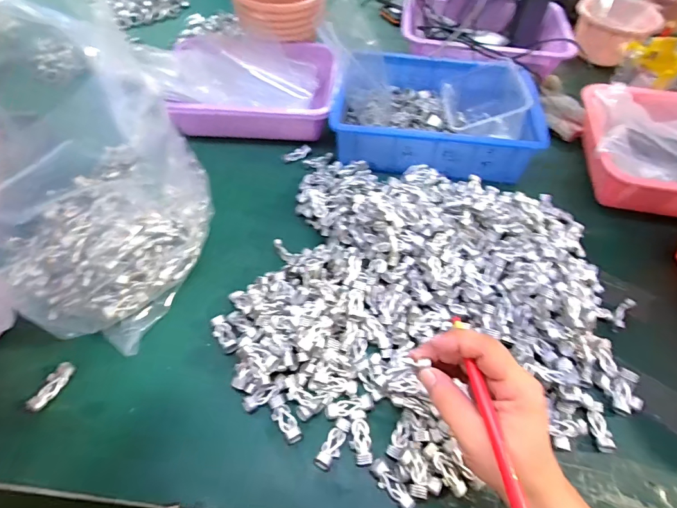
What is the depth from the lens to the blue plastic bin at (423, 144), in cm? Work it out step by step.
Edge pixels: (328, 114), (549, 135)
Real span parallel to the image plane ≈ 34.0 cm
Span in the image = √((549 - 328)² + (135 - 114)²) = 222 px
Focal length ≈ 390 px
Distance from the camera = focal length × real span / span in the image = 390 × 34.0 / 222 = 59.7 cm
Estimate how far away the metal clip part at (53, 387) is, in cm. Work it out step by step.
Edge pixels: (71, 363), (29, 411)
Real span parallel to the image plane ≈ 6.2 cm
Span in the image = √((71 - 29)² + (411 - 363)²) = 64 px
Distance from the camera = focal length × real span / span in the image = 390 × 6.2 / 64 = 37.8 cm
